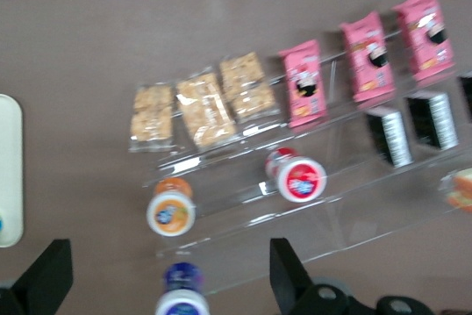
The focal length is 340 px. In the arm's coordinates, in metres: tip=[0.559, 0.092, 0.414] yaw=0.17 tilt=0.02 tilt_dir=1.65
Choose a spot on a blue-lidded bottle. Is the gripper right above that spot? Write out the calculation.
Blue-lidded bottle: at (182, 309)
Spot straight below the gripper: (189, 133)
Offset right in the picture ≈ -0.008 m
Offset up in the picture ≈ -0.167 m
Picture right, in the arm's axes = (cos(yaw), sin(yaw)) = (cos(0.17), sin(0.17)) = (0.986, 0.169)
Picture up, in the arm's axes = (-sin(yaw), cos(yaw)) = (-0.169, 0.986)
Move = offset right · picture right + offset up · picture up = -0.008 · (0.986, 0.169) + (-0.167) · (-0.169, 0.986) = (0.020, -0.166) m
Target = tip + move = (0.559, 0.092) + (0.020, -0.166) = (0.579, -0.074) m
Length of the move = √(0.020² + (-0.166)²) = 0.167 m
Lined up (within 0.02 m)? 0.167 ≥ 0.02, so no
